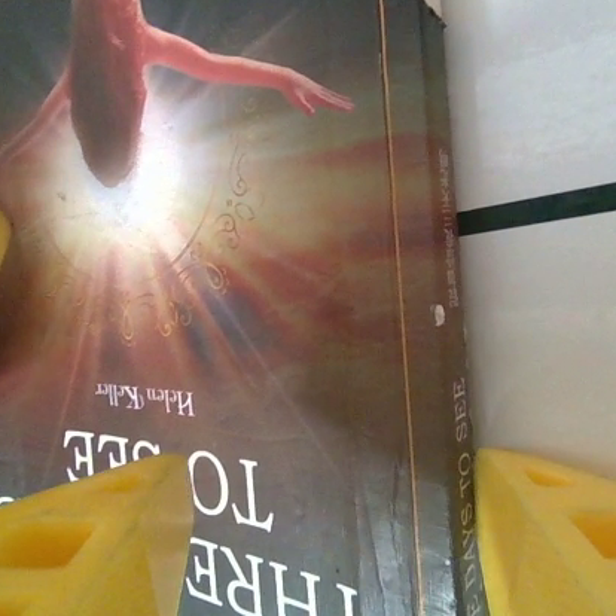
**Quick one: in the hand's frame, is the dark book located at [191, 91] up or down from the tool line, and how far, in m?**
0.051 up

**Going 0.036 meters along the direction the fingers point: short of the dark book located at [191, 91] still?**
yes

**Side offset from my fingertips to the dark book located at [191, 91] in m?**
0.027 left

